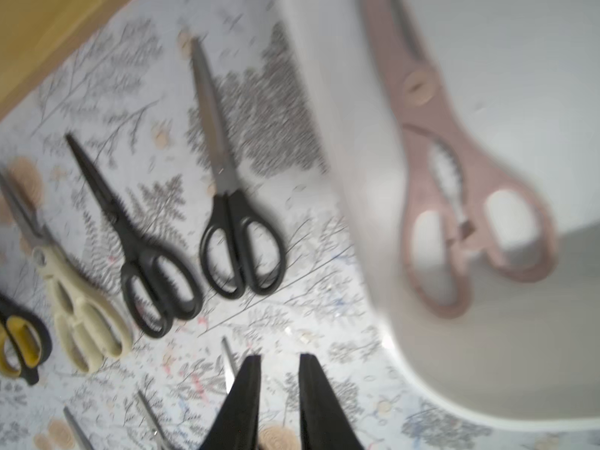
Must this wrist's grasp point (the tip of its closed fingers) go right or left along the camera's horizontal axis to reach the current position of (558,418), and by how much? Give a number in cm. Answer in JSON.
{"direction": "right", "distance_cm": 11.0}

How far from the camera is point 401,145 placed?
158 mm

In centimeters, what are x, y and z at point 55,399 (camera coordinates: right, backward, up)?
(-27.3, -25.8, -18.1)

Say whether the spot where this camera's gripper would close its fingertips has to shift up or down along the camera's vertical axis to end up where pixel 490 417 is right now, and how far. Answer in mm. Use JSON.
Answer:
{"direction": "down", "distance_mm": 25}

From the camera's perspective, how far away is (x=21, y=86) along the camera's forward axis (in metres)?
0.186

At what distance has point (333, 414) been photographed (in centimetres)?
6.6

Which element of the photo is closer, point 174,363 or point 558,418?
point 558,418

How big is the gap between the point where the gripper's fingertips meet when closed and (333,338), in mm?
103

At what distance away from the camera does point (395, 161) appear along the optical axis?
0.160 meters

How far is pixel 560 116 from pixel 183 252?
24.7 cm

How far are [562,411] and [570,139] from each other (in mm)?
123

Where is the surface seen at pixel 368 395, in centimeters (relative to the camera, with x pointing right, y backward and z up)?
(5.0, -19.2, -11.8)

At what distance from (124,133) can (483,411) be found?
27.0cm

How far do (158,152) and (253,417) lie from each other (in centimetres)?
18.0

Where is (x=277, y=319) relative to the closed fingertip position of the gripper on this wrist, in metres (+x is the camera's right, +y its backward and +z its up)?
(-0.010, -0.099, -0.018)

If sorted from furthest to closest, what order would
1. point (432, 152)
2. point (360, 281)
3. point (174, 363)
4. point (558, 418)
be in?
point (174, 363), point (360, 281), point (432, 152), point (558, 418)

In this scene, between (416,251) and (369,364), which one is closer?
(416,251)

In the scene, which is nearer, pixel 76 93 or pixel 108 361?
pixel 76 93

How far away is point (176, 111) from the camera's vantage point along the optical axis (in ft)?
0.583

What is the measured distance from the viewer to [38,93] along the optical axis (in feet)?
0.637

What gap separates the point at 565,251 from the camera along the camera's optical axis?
0.155 m

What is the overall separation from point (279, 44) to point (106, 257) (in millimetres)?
215

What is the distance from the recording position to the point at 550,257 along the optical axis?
15.6cm

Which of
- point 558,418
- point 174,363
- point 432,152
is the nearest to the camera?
point 558,418

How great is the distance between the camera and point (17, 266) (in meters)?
0.234

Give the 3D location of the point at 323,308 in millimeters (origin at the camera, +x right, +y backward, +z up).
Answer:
(16, -186, -57)

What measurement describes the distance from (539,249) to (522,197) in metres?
0.031
